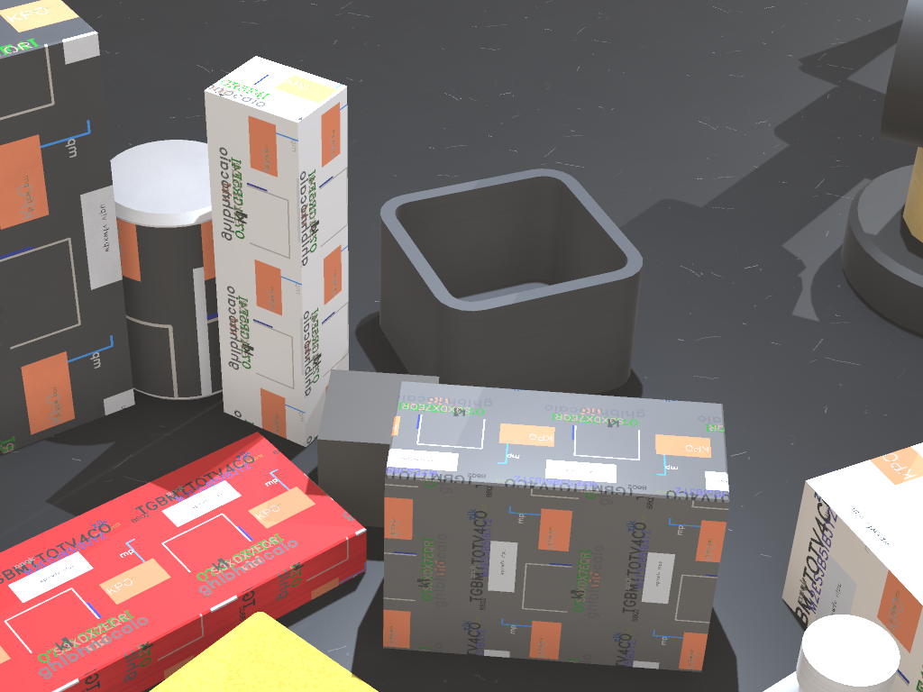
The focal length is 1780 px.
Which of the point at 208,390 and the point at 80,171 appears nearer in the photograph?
the point at 80,171

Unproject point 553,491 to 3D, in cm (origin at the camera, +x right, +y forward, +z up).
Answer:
(3.6, 69.5, -5.7)

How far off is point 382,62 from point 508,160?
14.3 cm

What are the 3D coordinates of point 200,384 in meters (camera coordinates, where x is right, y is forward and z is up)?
(-0.128, 0.875, -0.019)

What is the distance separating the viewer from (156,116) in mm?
1102

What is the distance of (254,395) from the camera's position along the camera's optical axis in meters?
0.86

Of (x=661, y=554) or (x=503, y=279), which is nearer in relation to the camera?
(x=661, y=554)

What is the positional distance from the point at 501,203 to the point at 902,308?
220 millimetres

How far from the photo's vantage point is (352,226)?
1.01 m

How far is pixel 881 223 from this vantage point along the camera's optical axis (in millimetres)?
968

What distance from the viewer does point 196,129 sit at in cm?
109.2

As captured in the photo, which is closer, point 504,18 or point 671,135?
point 671,135

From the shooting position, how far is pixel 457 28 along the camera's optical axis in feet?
3.97

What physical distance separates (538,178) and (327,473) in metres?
0.22

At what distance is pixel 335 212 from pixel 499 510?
176mm

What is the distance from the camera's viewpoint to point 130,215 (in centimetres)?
81.9

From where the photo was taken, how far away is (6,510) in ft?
2.68

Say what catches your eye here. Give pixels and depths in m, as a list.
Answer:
- box (279, 241): 0.792 m
